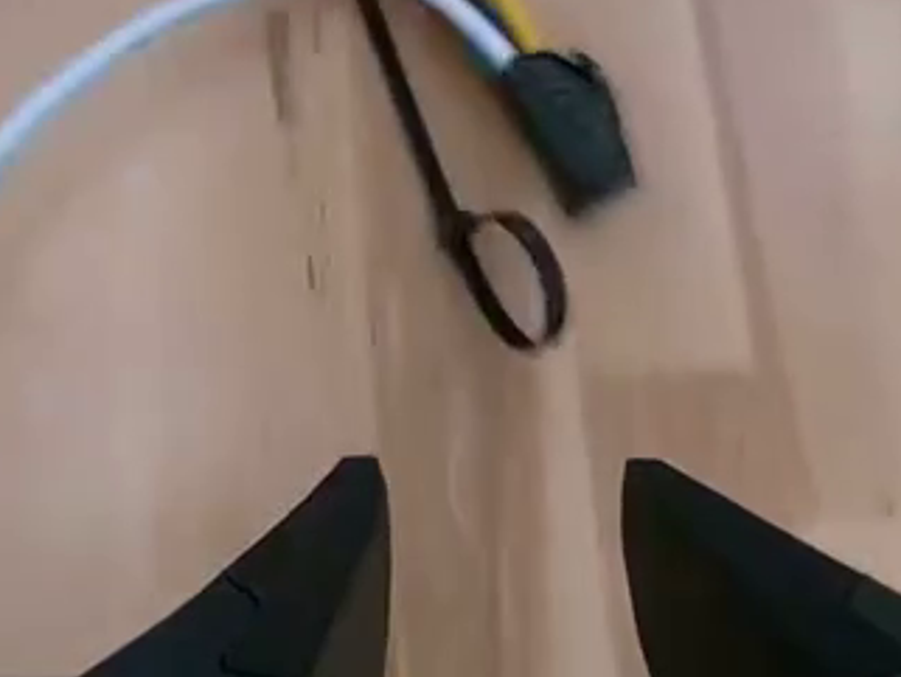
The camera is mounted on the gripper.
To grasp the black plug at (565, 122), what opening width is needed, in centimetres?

2.0 centimetres

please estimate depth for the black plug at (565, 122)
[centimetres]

19.3 centimetres

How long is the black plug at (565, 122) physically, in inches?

1.4 inches

